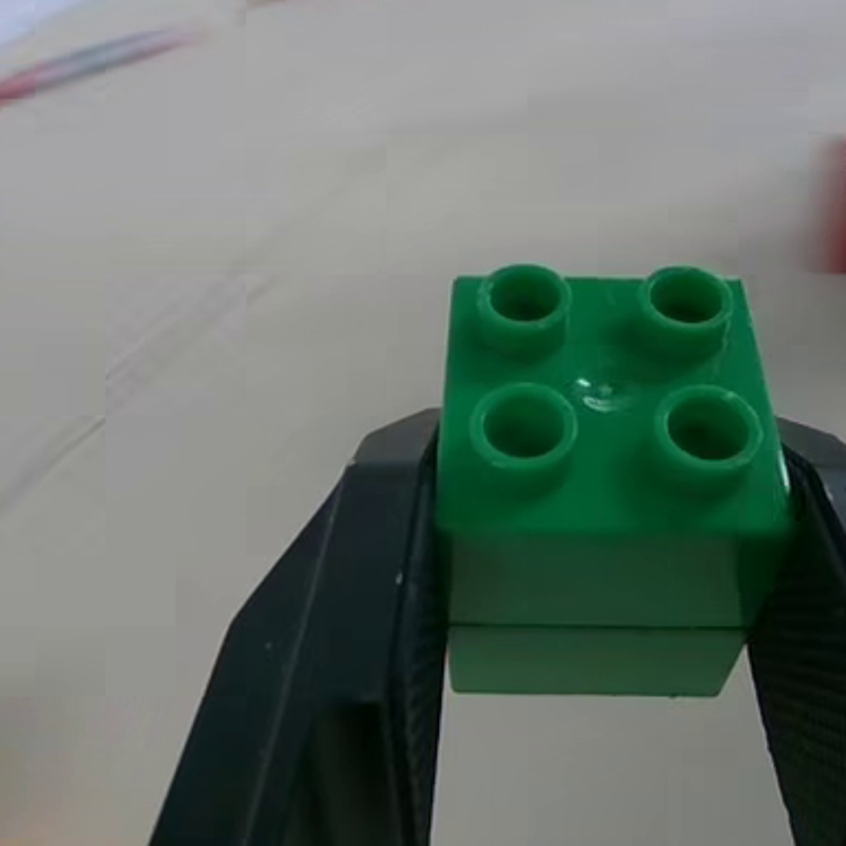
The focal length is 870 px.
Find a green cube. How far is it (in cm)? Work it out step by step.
Pixel: (607, 471)
Endpoints: (438, 478), (787, 483)
Size in the image = √((787 − 438)² + (483 − 478)²) = 349 px
True size ≈ 3.1 cm
Distance = focal length × true size ÷ size in the image = 870 × 3.1 ÷ 349 = 7.7 cm
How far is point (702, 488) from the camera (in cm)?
7.4
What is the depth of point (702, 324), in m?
0.084
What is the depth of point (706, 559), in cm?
7.7
